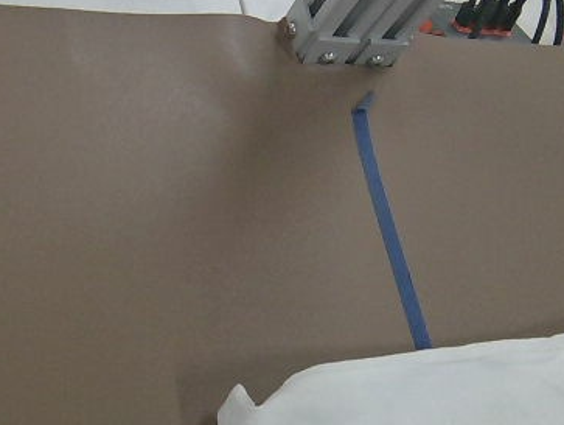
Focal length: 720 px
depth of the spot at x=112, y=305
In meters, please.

0.313 m

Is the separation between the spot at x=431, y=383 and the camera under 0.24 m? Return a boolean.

false

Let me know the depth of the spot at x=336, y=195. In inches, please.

15.4 in

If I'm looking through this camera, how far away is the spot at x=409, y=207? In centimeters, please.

40.9 cm

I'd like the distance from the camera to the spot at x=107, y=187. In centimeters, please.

33.6 cm

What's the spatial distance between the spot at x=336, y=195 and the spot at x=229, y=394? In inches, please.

5.1 in

